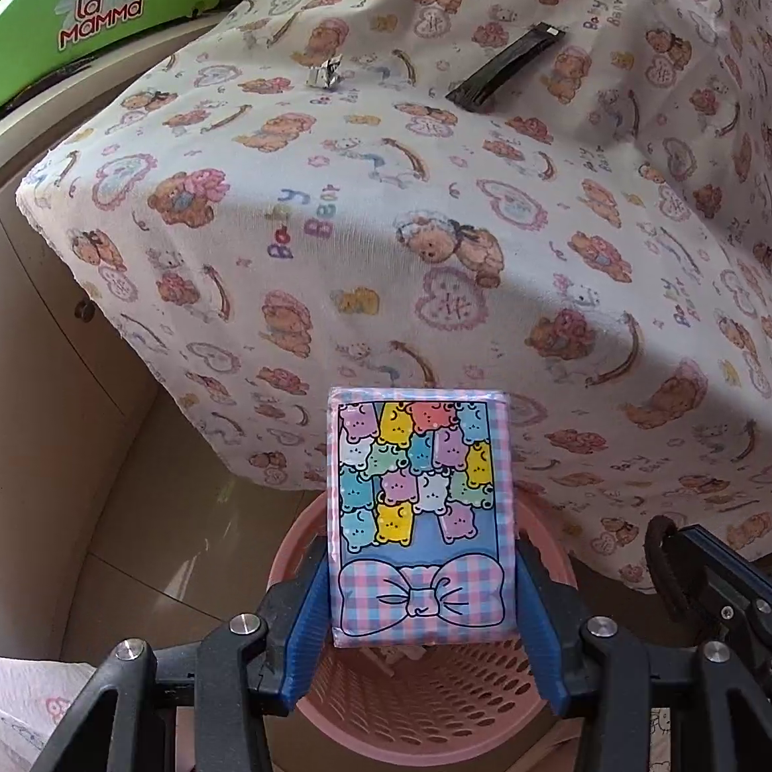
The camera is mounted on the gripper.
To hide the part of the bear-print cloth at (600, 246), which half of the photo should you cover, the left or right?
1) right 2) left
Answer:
1
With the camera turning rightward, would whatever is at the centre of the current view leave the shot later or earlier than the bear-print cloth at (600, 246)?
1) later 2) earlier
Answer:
2
